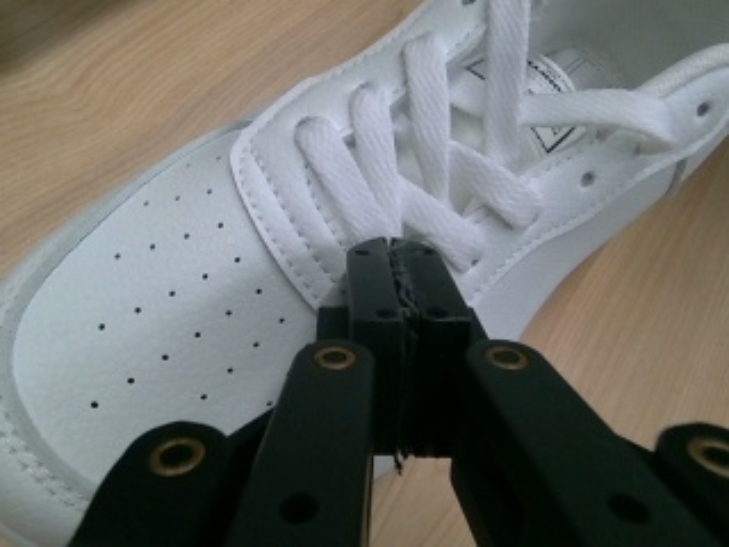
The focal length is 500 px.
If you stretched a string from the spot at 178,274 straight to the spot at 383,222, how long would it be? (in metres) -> 0.051 m.
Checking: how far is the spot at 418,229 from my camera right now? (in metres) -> 0.119 m.
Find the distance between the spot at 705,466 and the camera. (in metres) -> 0.058 m.
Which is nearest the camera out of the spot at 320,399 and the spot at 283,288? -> The spot at 320,399.
